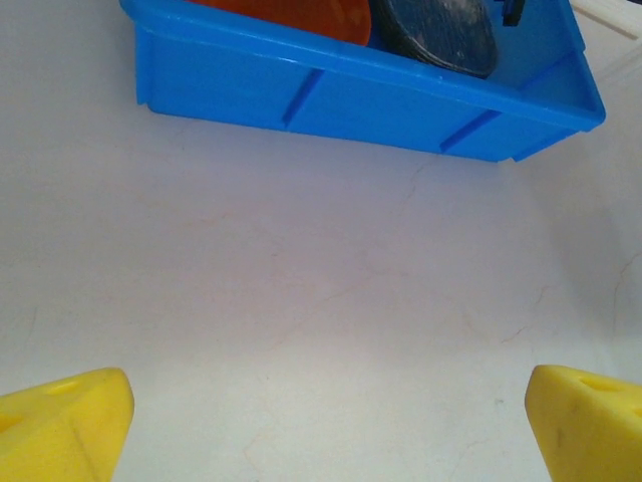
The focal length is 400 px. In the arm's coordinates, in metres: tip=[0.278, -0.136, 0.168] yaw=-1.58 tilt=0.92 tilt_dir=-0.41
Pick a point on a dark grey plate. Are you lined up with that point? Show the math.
Dark grey plate: pixel (436, 30)
Where the gripper would land, going straight down: (207, 392)
Offset right in the image ≈ 0.180 m
Offset up in the image ≈ 0.326 m
Image right, in the arm's axes = (cos(yaw), sin(yaw)) = (cos(-1.58), sin(-1.58)) = (-0.009, -1.000)
Image up, in the arm's axes = (-sin(yaw), cos(yaw)) = (1.000, -0.009)
Move = offset right × image right + offset up × image up = 0.180 × (-0.009, -1.000) + 0.326 × (1.000, -0.009) = (0.324, -0.183) m
New position = tip + move = (0.278, -0.136) + (0.324, -0.183) = (0.602, -0.319) m
Distance to move = √(0.324² + (-0.183)²) = 0.372 m
Lined up (within 0.02 m)? 0.372 ≥ 0.02, so no
